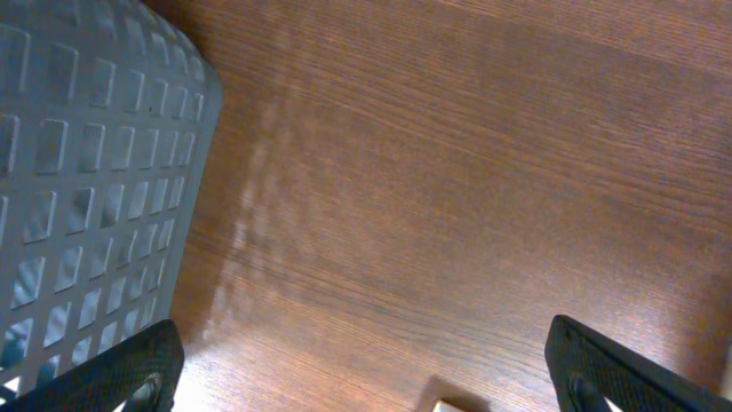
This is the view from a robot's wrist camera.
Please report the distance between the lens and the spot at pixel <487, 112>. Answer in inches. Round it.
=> ~12 in
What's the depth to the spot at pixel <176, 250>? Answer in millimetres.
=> ~343 mm
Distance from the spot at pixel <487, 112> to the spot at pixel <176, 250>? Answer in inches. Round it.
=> ~12 in
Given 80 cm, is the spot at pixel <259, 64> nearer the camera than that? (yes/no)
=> yes
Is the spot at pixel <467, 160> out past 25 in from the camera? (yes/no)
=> no
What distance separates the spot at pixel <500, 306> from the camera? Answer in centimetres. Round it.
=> ~31 cm
